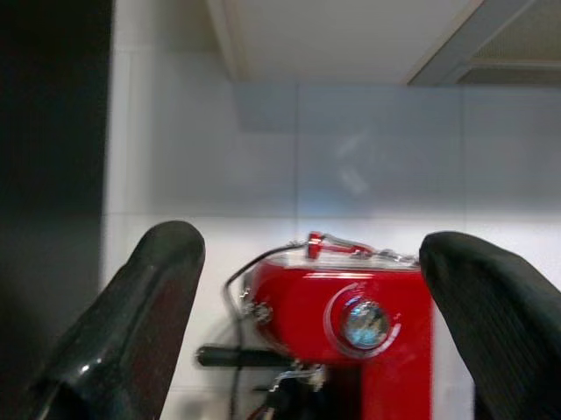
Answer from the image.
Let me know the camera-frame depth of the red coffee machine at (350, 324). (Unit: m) 0.351 meters
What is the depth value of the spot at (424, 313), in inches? 14.5 inches
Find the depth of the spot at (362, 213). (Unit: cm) 59.6 centimeters
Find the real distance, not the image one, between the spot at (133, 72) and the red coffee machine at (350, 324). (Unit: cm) 52.3 centimeters
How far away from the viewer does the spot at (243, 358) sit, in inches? 17.5 inches
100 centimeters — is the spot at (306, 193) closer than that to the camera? Yes
